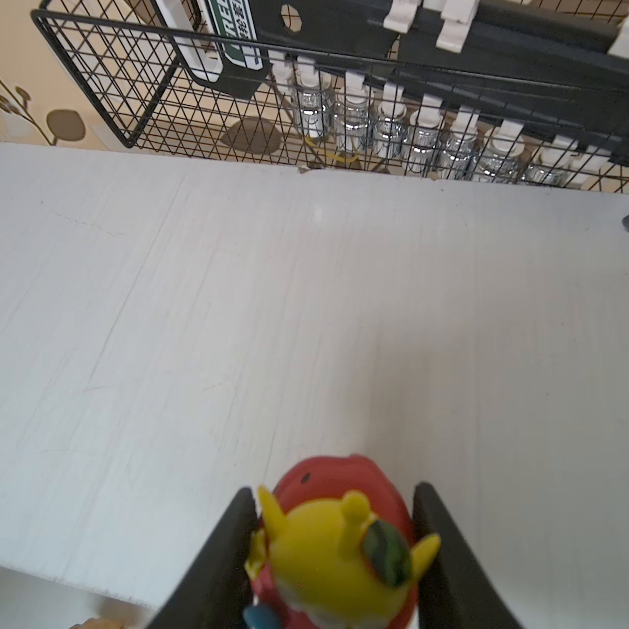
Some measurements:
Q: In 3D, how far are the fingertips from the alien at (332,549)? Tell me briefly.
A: The alien at (332,549) sits 1.2 inches from the gripper's fingertips.
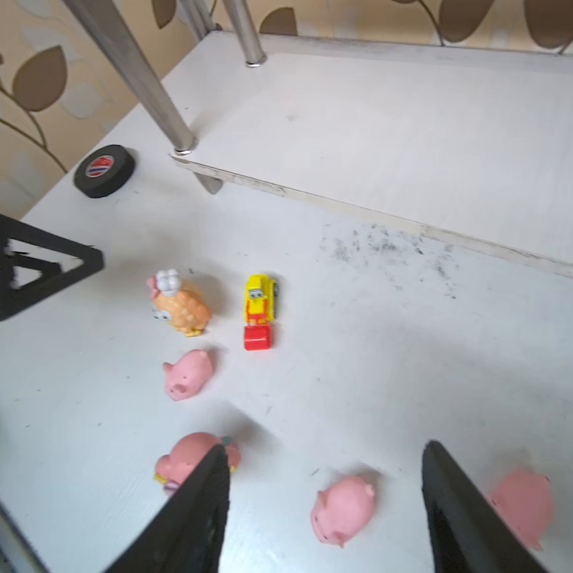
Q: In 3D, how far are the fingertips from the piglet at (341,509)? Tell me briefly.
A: The piglet at (341,509) sits 6.4 inches from the gripper's fingertips.
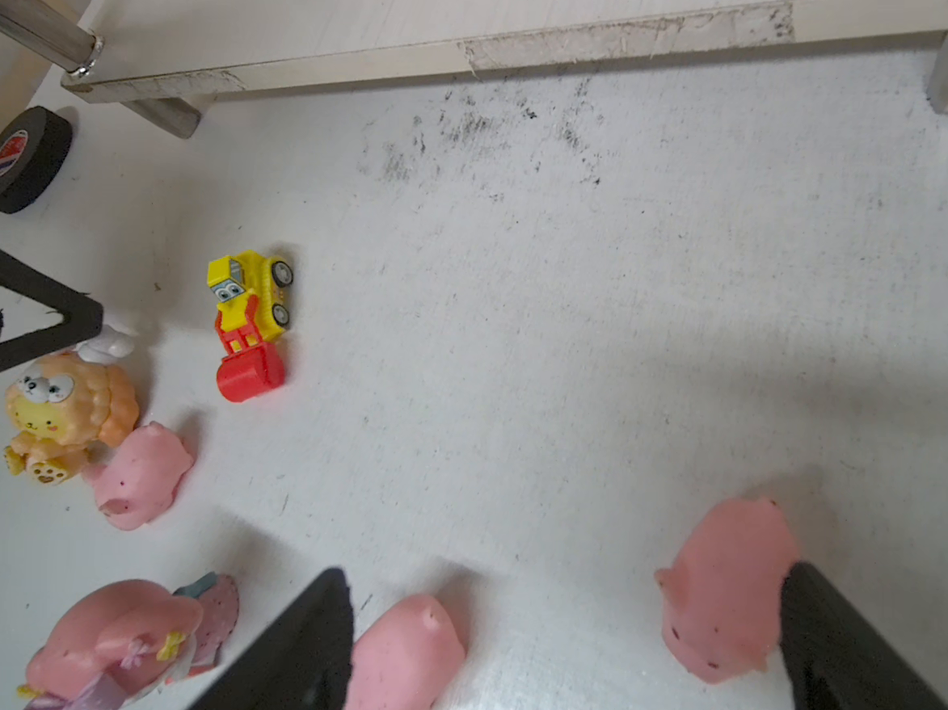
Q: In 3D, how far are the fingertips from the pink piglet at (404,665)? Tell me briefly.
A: The pink piglet at (404,665) sits 4.5 inches from the gripper's fingertips.
